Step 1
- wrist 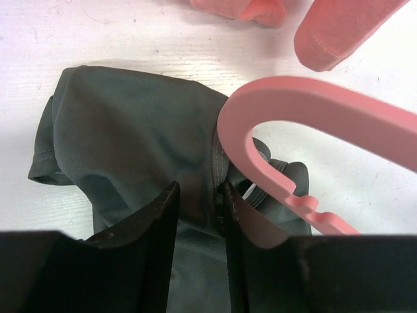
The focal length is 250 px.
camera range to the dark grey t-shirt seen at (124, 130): 16.7 cm.
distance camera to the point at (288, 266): 3.3 cm.
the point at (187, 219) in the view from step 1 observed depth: 16.4 cm.
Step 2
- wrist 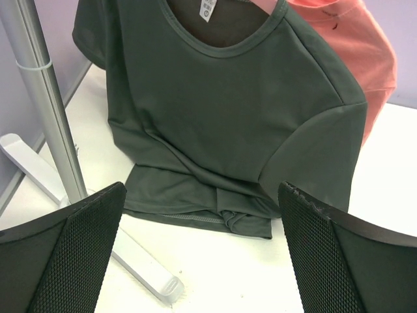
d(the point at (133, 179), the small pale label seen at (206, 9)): 28.1 cm.
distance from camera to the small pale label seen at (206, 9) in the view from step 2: 30.1 cm.
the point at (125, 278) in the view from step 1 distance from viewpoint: 6.0 cm.
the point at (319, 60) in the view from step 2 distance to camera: 24.8 cm.
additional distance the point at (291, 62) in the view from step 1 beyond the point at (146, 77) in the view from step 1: 6.0 cm.
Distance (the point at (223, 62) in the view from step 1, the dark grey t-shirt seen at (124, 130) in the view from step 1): 10.8 cm.
